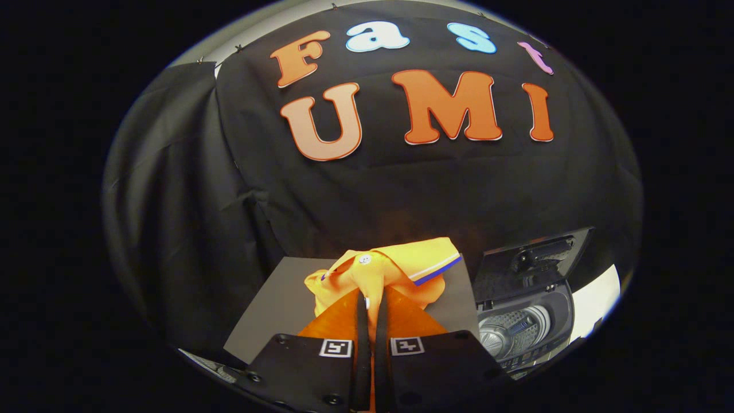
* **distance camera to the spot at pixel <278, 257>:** 74.9 centimetres
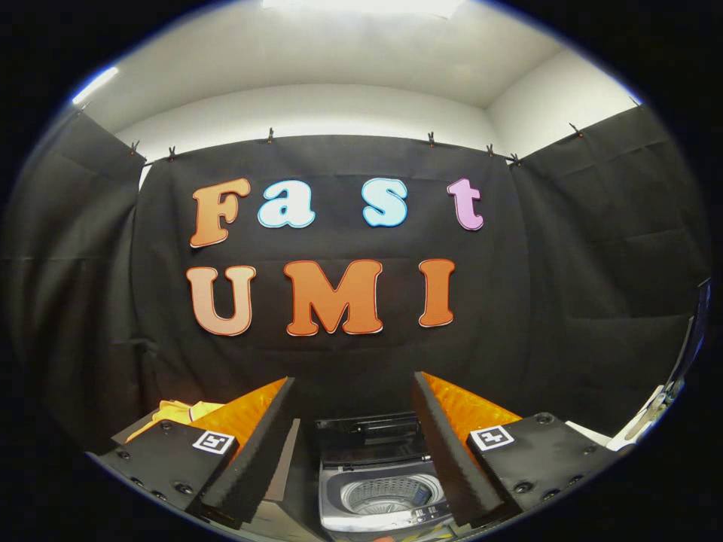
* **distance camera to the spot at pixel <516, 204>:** 106.3 centimetres
